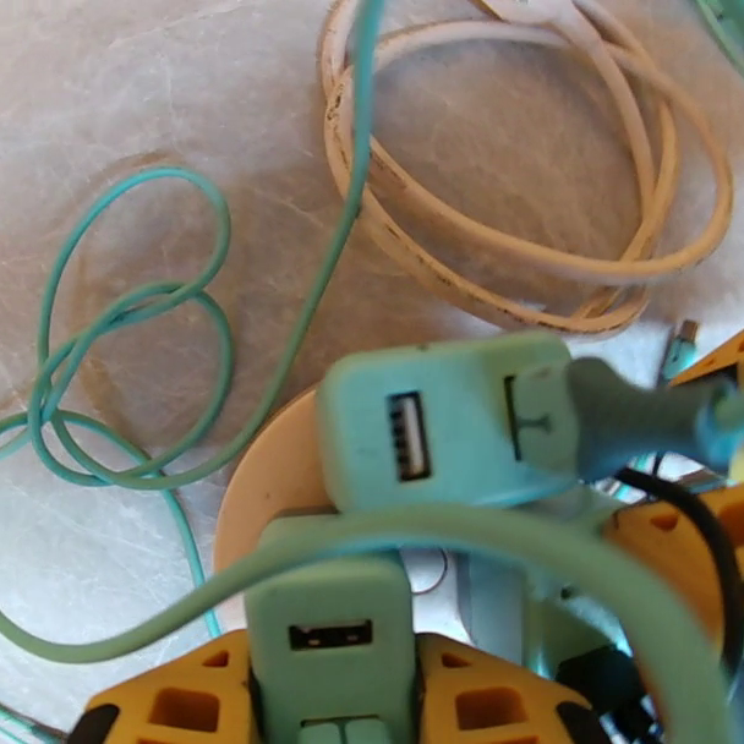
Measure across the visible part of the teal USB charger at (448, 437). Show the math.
Physical size ~ 2.3 cm
Edge pixels: (437, 344), (457, 502)
Apparent size = sqrt((457 - 437)**2 + (502 - 344)**2) = 159 px
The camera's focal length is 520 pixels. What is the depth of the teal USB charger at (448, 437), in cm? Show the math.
Distance from the camera = focal length * physical size / apparent size = 520 * 2.3 / 159 = 7.5 cm
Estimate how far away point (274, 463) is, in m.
0.100
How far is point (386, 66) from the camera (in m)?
0.134
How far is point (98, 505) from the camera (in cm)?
15.4
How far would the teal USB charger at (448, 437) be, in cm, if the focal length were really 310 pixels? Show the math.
Distance from the camera = focal length * physical size / apparent size = 310 * 2.3 / 159 = 4.5 cm
